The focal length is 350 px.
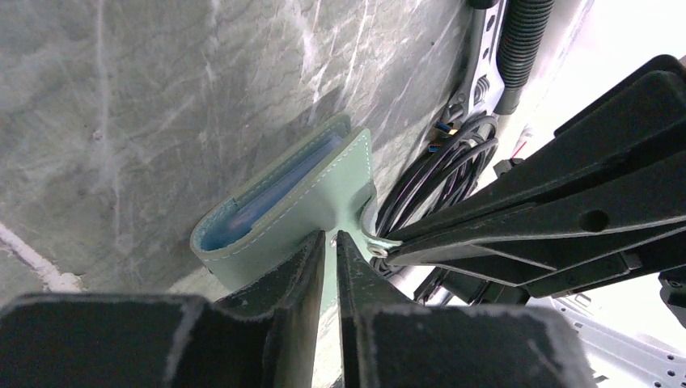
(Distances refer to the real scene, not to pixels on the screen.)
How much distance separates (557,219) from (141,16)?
146 millimetres

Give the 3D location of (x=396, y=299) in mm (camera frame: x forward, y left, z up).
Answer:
(77, -12, -23)

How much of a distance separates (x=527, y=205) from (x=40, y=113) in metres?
0.15

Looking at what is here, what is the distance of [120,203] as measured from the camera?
90 millimetres

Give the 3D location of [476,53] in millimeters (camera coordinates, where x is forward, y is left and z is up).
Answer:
(199, -77, 82)

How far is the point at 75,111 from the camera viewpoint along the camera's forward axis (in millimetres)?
72

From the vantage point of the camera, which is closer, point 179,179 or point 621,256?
point 179,179

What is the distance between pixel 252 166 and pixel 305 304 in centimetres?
5.2

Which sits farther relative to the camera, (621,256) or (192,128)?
(621,256)

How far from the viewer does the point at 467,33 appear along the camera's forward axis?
0.20m

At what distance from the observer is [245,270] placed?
4.68 inches

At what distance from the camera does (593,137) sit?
5.20 inches

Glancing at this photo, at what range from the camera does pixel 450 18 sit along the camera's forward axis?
0.570 ft

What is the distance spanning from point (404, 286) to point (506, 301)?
0.901ft

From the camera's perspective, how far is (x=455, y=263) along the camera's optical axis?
0.561 ft

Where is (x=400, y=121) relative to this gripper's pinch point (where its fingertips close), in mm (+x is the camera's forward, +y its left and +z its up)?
(42, -38, 58)

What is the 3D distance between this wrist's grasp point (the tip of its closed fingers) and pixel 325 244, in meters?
0.004

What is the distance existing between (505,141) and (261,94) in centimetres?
30.1

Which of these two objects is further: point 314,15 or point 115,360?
point 314,15

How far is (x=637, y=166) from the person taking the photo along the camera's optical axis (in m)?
0.13

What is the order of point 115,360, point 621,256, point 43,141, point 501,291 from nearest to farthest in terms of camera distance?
point 115,360
point 43,141
point 621,256
point 501,291

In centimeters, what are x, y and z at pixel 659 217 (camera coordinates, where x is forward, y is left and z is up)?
(11.6, -10.7, -0.7)

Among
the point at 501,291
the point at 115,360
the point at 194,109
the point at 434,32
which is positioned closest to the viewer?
the point at 115,360

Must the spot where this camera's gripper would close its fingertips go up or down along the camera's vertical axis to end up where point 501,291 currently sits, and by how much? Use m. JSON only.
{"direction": "down", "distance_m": 0.125}

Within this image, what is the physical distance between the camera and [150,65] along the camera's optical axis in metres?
0.08

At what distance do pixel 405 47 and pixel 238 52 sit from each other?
89 mm

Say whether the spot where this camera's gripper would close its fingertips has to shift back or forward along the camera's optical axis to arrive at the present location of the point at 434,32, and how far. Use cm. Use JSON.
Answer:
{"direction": "forward", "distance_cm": 2.0}
